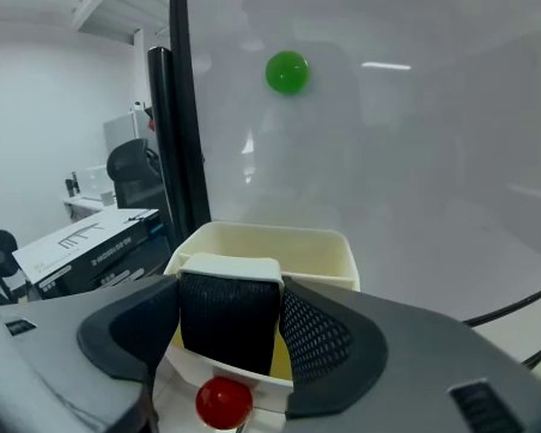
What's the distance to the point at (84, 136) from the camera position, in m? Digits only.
1.227
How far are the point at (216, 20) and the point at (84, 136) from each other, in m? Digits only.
2.409
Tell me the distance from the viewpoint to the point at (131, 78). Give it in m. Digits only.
1.542
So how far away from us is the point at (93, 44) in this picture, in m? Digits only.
0.897
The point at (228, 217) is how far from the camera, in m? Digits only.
0.171
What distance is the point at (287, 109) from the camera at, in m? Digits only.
0.121
